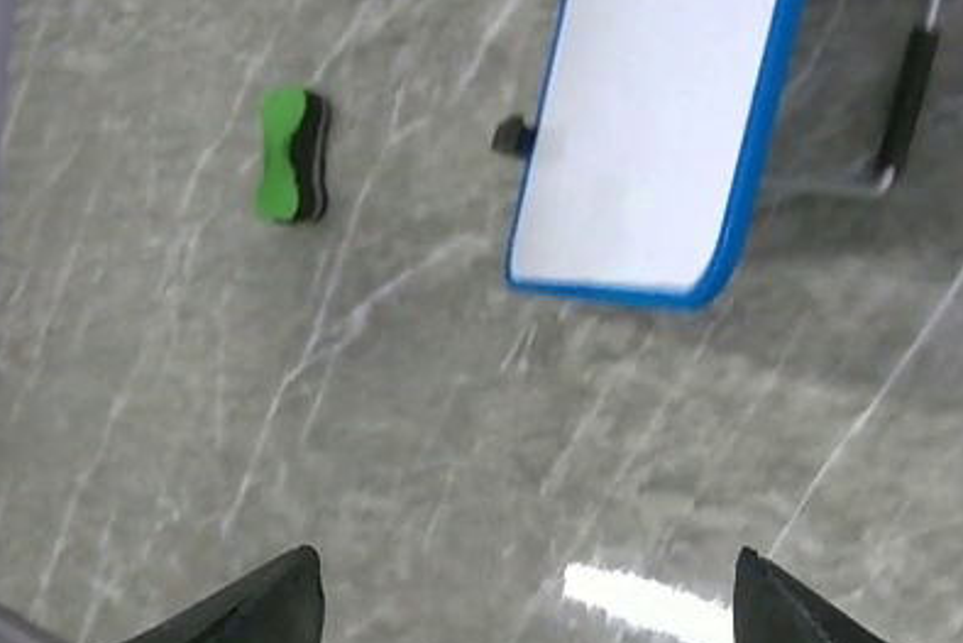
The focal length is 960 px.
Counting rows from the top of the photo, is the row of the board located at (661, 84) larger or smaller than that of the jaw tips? smaller
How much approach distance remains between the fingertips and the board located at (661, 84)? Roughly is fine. ~20 centimeters
